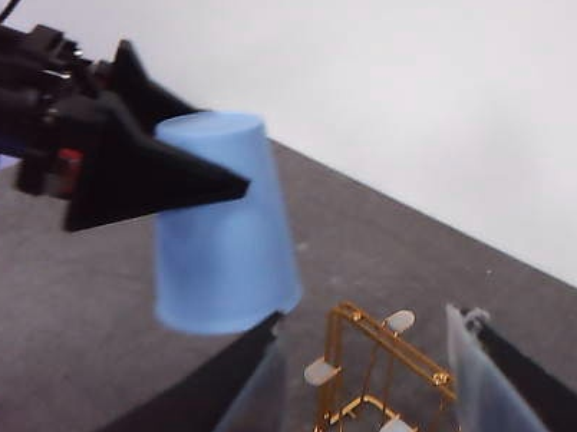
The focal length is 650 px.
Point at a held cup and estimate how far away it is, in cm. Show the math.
Location: (220, 226)
Opposite edges: (227, 112), (227, 333)
Apparent size = 333 - 112 = 221 px
Physical size ~ 12.5 cm
Depth = focal length * physical size / apparent size = 650 * 12.5 / 221 = 36.8 cm
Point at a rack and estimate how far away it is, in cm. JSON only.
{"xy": [371, 398], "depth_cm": 68.3}
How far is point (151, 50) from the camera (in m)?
1.180
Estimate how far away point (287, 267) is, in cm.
38.0
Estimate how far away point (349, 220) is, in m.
0.943
